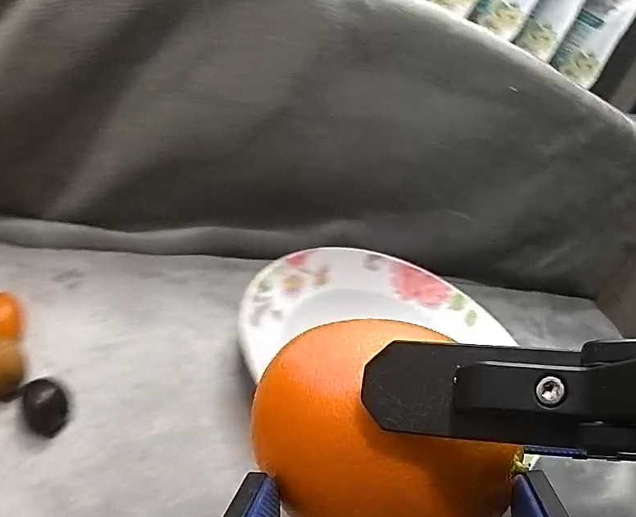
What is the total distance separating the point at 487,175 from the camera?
1.187ft

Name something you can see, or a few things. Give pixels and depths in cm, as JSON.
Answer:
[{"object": "grey blanket", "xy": [147, 333], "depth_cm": 25.0}, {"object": "grey pillow", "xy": [122, 81], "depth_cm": 25.8}]

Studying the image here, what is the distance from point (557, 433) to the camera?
0.248ft

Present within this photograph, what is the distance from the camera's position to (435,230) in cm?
38.3

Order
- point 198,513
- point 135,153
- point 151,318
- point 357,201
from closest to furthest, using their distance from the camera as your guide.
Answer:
point 198,513 < point 151,318 < point 135,153 < point 357,201

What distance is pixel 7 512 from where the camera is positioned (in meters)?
0.148

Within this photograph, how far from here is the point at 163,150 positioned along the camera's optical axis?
0.284 metres

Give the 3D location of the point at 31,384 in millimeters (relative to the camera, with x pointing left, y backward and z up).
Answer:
(126, -185, -47)

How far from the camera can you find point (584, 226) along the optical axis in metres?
0.418

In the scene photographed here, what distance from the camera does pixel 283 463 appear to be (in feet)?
0.361

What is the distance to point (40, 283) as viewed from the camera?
25.2cm

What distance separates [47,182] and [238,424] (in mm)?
195

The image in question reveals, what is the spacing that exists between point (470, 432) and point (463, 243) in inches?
12.96

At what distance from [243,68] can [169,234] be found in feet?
0.389

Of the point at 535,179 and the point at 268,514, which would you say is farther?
the point at 535,179

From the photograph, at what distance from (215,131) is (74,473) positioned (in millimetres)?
194

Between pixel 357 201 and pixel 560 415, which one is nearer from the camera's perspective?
pixel 560 415

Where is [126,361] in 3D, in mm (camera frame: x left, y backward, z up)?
(95, -230, -47)
